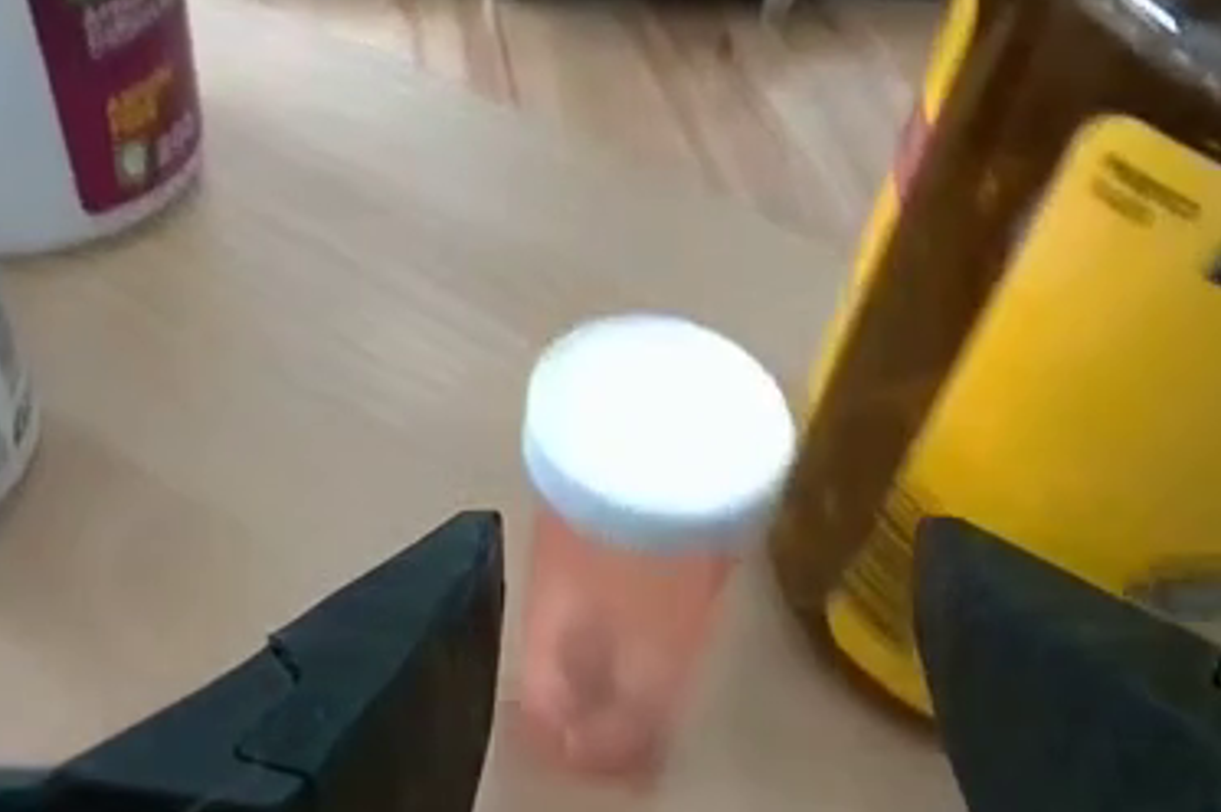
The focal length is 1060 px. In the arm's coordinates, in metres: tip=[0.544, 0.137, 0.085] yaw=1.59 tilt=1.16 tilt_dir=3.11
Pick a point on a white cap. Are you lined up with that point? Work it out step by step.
White cap: at (659, 420)
Where the gripper would land if it went straight down: (730, 565)
Gap right in the image ≈ -0.009 m
Gap up in the image ≈ 0.010 m
Image right, in the arm's axes = (cos(yaw), sin(yaw)) = (cos(1.59), sin(1.59)) = (-0.019, 1.000)
Image up, in the arm's axes = (-sin(yaw), cos(yaw)) = (-1.000, -0.019)
Move = gap right * image right + gap up * image up = -0.009 * (-0.019, 1.000) + 0.010 * (-1.000, -0.019) = (-0.010, -0.009) m
Goal = tip + move = (0.544, 0.137) + (-0.010, -0.009) = (0.534, 0.128) m
Length of the move = sqrt((-0.010)^2 + (-0.009)^2) = 0.013 m
Lined up (within 0.02 m)? 0.013 < 0.02, so yes
